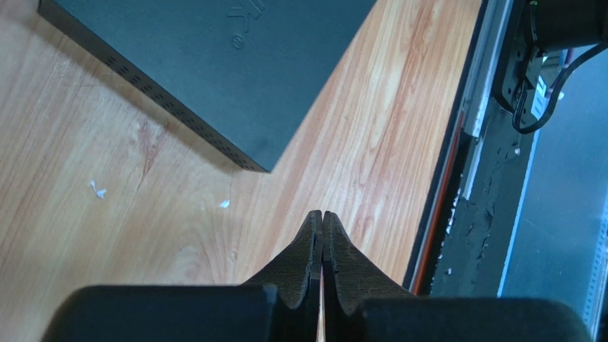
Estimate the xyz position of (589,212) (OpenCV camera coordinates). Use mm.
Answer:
(447, 65, 537)

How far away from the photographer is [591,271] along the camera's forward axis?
563 mm

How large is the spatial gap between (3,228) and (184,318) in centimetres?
13.7

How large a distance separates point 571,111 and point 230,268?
1.609ft

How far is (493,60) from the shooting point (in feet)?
1.054

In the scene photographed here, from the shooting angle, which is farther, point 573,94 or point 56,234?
point 573,94

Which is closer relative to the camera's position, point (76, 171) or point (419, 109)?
point (76, 171)

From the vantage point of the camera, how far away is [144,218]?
0.158 meters

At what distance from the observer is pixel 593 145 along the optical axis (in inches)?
20.61

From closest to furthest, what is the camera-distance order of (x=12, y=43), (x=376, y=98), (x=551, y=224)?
(x=12, y=43) → (x=376, y=98) → (x=551, y=224)

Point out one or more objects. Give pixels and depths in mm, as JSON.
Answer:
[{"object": "switch", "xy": [213, 48], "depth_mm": 145}]

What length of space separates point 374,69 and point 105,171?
0.167 m

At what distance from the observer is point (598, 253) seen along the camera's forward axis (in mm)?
580

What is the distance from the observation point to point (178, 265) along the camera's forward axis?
168 millimetres

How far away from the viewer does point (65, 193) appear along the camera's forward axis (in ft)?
0.462

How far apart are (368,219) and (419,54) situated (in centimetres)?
12.7

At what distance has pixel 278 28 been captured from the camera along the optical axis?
0.525ft

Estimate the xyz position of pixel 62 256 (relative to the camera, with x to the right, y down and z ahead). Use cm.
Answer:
(-9.1, 3.3, 14.1)
